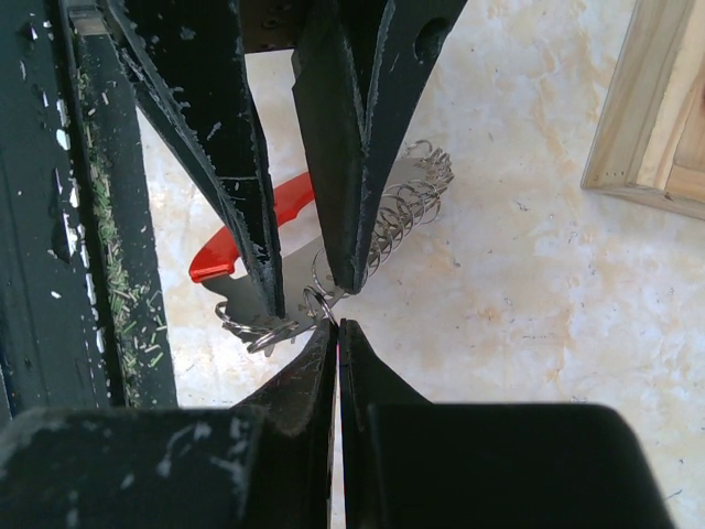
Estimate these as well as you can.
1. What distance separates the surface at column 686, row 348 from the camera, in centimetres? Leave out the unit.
28.6
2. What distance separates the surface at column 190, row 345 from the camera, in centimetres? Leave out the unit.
27.6
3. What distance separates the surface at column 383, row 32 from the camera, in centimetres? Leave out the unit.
8.0
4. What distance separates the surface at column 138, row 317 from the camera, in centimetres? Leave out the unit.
28.8
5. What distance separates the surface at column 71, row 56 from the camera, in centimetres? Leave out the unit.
26.0
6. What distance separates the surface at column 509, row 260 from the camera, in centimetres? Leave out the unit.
27.4
